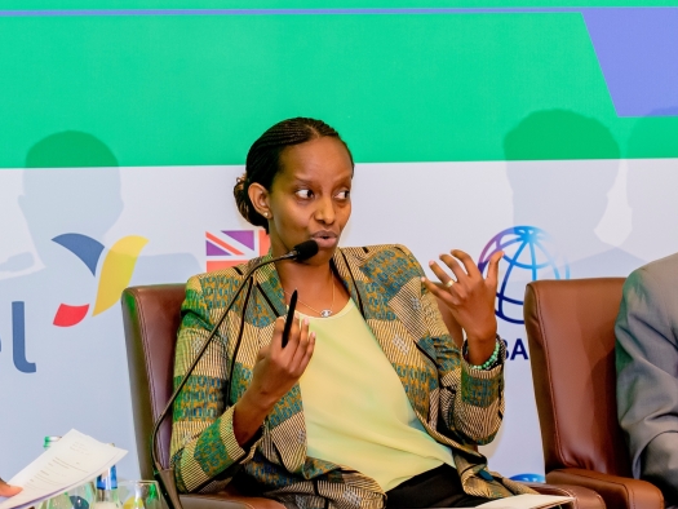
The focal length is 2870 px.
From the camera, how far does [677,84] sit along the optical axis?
826 centimetres

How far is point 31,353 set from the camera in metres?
7.75

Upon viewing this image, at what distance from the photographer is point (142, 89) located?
778 cm

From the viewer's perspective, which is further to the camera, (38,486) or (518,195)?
(518,195)

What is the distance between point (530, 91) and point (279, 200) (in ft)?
5.69

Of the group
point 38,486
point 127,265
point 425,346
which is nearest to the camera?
point 38,486

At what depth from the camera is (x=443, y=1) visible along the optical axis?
26.4 feet

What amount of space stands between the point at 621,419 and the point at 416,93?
1625 mm

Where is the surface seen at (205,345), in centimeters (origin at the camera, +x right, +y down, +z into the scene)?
(-29, 20, 633)

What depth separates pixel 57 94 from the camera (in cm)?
771

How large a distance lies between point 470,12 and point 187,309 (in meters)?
1.87

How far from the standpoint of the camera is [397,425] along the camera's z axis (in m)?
6.43

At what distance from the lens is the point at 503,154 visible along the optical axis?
8.11m

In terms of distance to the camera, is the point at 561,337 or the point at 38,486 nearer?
the point at 38,486

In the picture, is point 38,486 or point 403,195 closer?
point 38,486

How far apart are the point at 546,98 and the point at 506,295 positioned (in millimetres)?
569

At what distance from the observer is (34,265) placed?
771cm

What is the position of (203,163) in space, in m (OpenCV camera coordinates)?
(-0.37, -0.25, 7.84)

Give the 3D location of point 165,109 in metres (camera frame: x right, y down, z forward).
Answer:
(-0.47, -0.40, 7.80)

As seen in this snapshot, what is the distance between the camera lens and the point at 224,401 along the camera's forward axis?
20.8 feet

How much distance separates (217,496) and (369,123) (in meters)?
2.19

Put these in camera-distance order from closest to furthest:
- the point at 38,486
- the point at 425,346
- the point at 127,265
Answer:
1. the point at 38,486
2. the point at 425,346
3. the point at 127,265

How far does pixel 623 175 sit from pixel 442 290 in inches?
89.7
